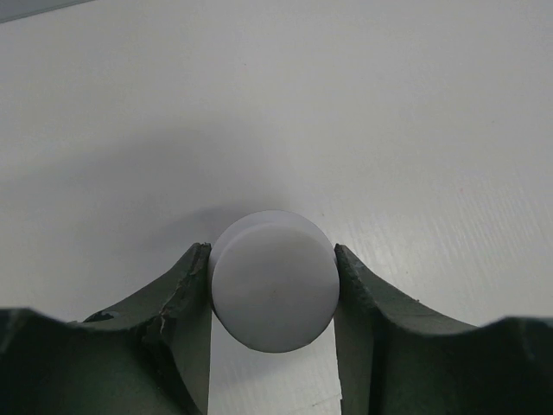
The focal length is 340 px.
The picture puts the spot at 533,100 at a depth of 20.8 cm.
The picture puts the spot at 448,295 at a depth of 19.5 cm.
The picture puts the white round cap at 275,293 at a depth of 10.1 cm.
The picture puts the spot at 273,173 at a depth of 19.1 cm.
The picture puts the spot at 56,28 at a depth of 18.7 cm.
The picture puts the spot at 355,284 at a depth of 9.6 cm.
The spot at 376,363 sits 7.1 cm from the camera.
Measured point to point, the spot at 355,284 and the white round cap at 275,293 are 2.4 cm apart.
